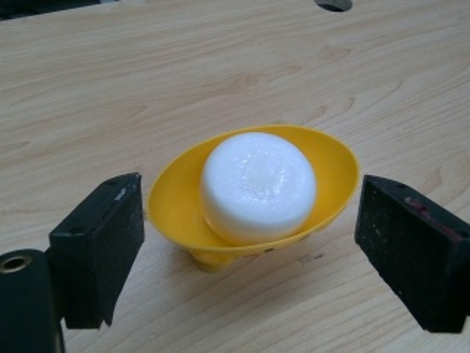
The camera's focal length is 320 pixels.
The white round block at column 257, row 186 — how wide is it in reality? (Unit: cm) 6.2 centimetres.
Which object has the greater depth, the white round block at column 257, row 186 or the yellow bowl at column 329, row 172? The yellow bowl.
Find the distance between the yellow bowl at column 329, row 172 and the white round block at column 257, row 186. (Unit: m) 0.059 metres.
